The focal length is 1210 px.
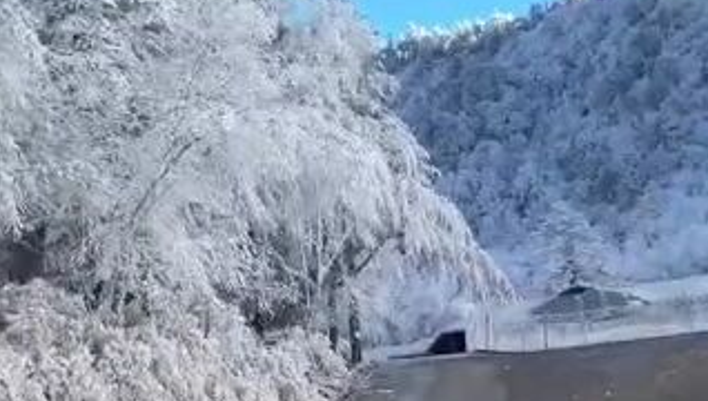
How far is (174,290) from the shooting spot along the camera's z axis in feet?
46.9

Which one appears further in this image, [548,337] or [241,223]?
[548,337]

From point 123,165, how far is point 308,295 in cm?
1092

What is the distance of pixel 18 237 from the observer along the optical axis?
1321 centimetres

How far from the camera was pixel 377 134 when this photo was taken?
80.0 feet

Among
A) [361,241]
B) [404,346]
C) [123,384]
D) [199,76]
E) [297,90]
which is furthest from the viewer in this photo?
[404,346]

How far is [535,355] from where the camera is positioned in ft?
94.1

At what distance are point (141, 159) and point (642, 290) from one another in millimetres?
51764

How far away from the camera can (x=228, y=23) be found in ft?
51.1

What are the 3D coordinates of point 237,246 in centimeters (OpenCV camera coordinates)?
(-163, 63, 1683)

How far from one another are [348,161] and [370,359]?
20125 mm

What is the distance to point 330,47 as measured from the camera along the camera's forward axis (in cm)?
2317

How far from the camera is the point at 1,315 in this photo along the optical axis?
468 inches

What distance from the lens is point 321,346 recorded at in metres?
22.3

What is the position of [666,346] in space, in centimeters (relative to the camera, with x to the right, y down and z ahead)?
(622, 290, 2451)

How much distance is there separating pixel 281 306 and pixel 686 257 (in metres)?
60.1

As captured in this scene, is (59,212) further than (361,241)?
No

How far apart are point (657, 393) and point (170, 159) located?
309 inches

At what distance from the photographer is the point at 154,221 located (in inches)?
519

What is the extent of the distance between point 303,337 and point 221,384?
7182mm

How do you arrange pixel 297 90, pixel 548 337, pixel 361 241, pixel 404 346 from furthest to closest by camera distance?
pixel 404 346 > pixel 548 337 > pixel 361 241 > pixel 297 90

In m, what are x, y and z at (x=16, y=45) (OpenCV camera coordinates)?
(-2.90, -1.33, 10.30)

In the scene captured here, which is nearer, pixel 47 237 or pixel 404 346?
pixel 47 237
